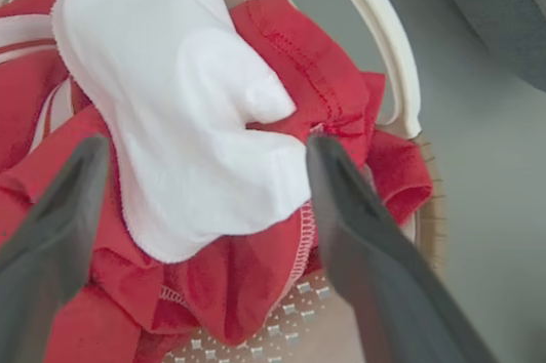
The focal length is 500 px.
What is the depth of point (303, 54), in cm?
18.9
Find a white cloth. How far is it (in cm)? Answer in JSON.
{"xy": [178, 83], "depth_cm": 17.1}
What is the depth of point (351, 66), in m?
0.183
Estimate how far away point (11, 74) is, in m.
0.220
